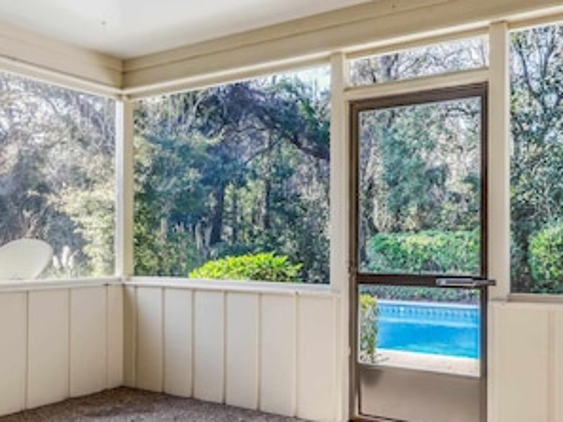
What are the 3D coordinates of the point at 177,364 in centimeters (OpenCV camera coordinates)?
(-77, 118, 459)

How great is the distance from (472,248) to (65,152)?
317cm

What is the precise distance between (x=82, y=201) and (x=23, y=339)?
1122 millimetres

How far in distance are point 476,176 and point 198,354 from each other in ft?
8.05

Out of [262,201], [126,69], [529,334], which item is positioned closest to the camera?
[529,334]

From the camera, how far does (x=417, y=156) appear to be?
3569mm

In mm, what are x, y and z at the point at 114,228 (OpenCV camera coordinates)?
(-1331, 149, 5082)

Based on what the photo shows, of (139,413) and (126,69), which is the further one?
(126,69)

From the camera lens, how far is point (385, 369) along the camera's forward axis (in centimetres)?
361

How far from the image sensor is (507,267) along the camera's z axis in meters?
3.12

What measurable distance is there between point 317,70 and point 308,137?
456 millimetres

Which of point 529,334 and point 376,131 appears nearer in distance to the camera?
point 529,334

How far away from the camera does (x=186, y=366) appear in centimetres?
453

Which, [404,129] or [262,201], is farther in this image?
[262,201]

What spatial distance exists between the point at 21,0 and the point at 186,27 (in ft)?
3.26

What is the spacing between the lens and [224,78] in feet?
15.0

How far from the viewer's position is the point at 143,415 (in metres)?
4.06

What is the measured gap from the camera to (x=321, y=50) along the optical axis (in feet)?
12.8

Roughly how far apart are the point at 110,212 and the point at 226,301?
1395 millimetres

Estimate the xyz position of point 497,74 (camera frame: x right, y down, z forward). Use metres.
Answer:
(1.23, -0.77, 3.19)

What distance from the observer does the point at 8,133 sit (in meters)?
4.43

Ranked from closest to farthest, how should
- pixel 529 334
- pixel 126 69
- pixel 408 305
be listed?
pixel 529 334
pixel 408 305
pixel 126 69

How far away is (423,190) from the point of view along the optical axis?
11.6ft
